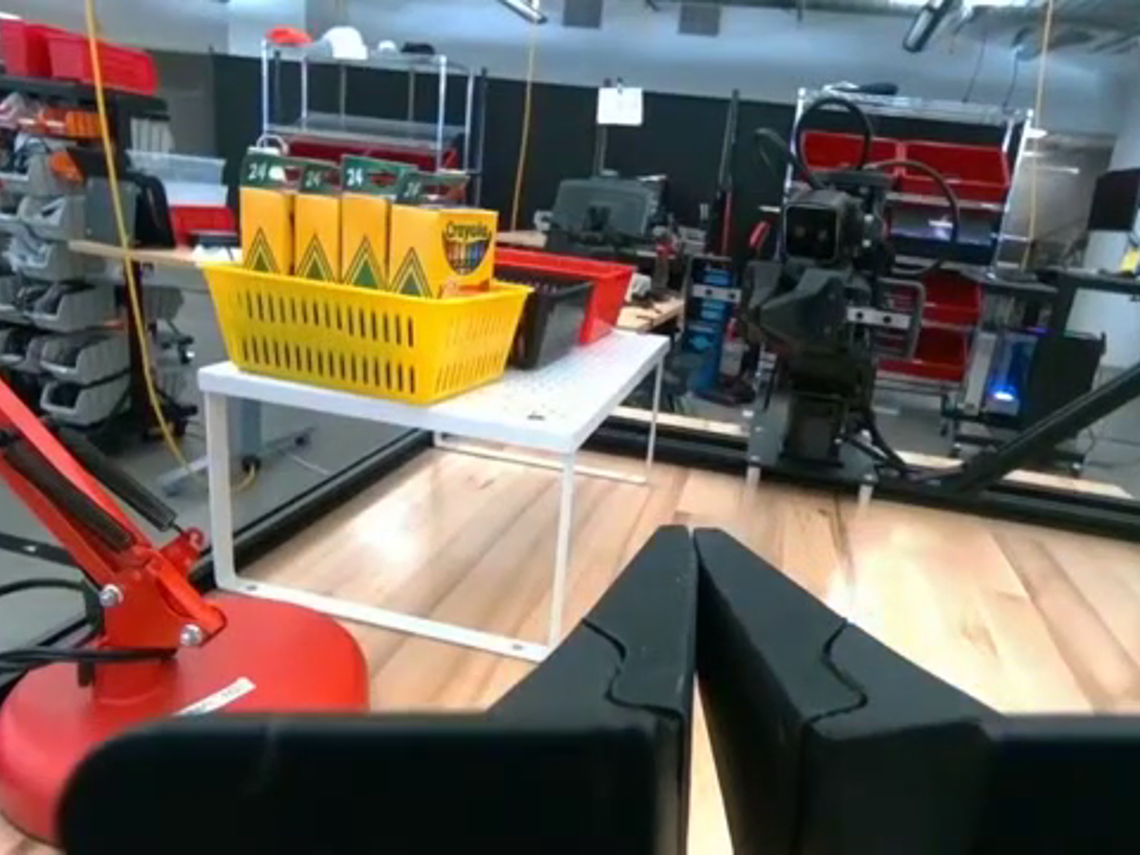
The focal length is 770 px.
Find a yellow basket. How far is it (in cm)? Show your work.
Position in the image: (340, 336)
Opposite edges: (222, 326), (509, 346)
Apparent size = sqrt((509 - 222)^2 + (346 - 326)^2) = 288 px
Real size ≈ 15.6 cm
Distance = focal length * real size / apparent size = 770 * 15.6 / 288 = 41.7 cm
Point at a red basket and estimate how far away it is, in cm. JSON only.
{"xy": [609, 274], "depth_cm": 60.7}
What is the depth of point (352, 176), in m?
0.409
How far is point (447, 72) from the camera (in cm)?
428.1
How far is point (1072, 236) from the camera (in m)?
3.792
